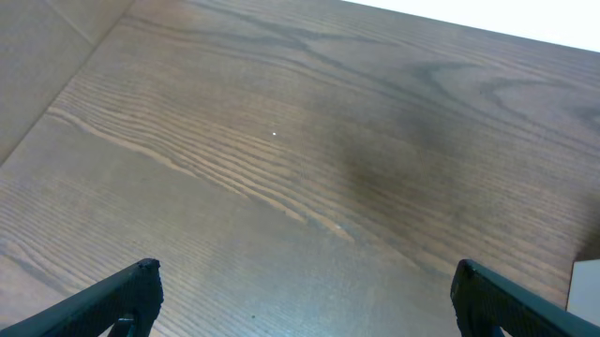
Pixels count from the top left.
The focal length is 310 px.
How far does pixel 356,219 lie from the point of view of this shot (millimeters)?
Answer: 353 millimeters or so.
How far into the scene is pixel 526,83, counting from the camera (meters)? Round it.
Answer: The camera is 0.39 meters from pixel 526,83.
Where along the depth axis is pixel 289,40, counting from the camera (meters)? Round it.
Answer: Around 0.47 meters.
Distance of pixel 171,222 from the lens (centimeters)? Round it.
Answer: Maybe 38 centimeters.
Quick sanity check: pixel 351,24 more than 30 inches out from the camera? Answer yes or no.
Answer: no
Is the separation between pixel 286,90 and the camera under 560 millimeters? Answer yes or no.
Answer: yes
